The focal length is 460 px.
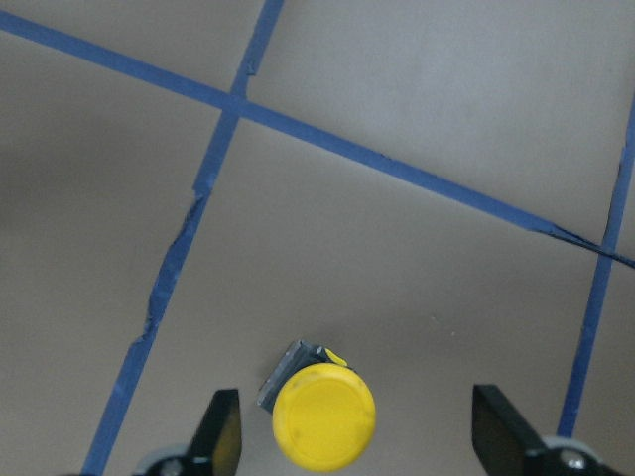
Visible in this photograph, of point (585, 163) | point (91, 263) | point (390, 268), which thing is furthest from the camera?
point (585, 163)

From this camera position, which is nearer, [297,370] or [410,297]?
[297,370]

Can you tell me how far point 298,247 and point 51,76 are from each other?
153 mm

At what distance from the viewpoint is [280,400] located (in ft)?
0.55

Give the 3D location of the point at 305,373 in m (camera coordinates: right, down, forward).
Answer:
(-0.007, 0.052, 0.172)

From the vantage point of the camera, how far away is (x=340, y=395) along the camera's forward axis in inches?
6.65

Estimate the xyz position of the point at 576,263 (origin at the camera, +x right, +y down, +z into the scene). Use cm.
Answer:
(15.2, 1.7, 27.4)

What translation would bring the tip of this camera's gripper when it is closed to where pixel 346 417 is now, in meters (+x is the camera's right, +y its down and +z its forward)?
(-0.002, 0.007, 0.008)

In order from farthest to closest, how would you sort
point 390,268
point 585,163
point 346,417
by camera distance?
point 585,163
point 390,268
point 346,417

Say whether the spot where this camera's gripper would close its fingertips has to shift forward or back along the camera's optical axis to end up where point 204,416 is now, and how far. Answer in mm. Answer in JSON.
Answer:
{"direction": "back", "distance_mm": 30}

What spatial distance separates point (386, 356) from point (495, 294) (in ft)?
0.24

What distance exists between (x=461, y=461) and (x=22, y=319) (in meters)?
0.24

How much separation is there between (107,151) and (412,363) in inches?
7.68

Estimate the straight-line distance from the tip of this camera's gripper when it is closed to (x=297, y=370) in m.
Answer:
0.07

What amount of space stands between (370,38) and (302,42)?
0.04 m

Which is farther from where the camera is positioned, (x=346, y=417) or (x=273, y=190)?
(x=273, y=190)

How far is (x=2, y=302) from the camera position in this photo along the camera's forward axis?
0.22 metres

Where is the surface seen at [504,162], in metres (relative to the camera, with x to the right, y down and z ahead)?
(0.108, -0.043, 0.272)

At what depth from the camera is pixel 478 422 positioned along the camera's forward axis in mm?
144

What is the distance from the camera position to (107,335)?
0.736ft

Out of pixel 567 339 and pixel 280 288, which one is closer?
pixel 280 288

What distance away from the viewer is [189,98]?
0.24 m

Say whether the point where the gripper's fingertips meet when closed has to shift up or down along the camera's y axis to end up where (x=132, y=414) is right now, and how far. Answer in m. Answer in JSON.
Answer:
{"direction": "down", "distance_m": 0.027}

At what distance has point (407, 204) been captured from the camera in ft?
0.85

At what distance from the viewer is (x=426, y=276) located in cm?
25.7

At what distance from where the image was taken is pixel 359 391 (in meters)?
0.17

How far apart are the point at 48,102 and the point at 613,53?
1.092ft
